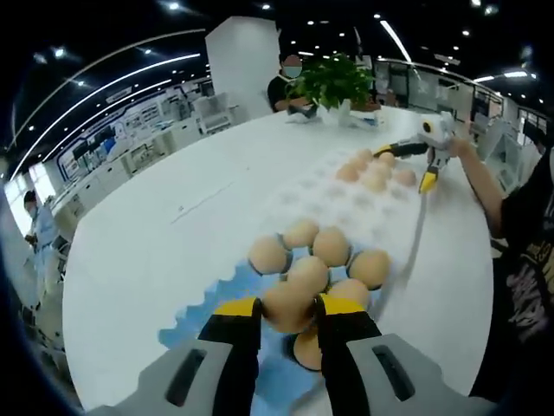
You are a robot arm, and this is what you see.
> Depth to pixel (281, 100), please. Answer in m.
~1.388 m.
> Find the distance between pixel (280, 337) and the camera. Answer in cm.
~12.9 cm.
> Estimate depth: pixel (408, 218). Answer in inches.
~8.8 in.
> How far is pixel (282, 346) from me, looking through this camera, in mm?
~122 mm.
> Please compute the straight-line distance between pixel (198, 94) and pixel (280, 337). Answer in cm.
~553.1 cm.
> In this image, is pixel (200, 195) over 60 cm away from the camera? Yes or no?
No.
